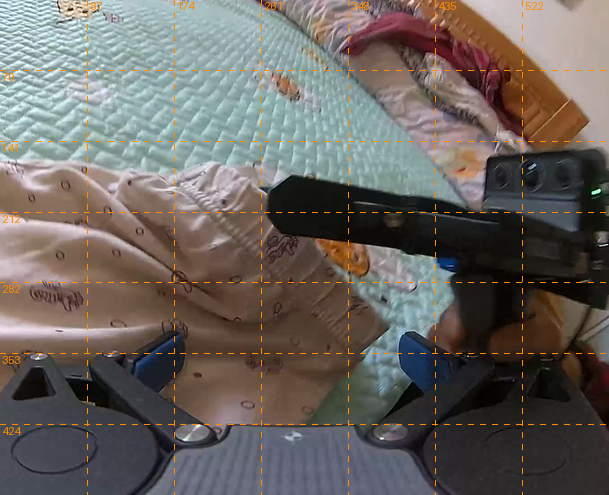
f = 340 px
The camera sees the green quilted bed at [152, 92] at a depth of 27.6 cm.
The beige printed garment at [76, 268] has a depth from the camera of 12.1 cm.
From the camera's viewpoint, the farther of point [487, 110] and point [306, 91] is point [487, 110].
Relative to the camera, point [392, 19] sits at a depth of 76.2 cm.
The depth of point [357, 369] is 22.5 cm.
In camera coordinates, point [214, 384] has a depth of 13.8 cm.
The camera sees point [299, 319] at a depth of 16.4 cm.
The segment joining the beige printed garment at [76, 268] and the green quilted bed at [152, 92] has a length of 22.6 cm.
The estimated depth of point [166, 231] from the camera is 14.8 cm.
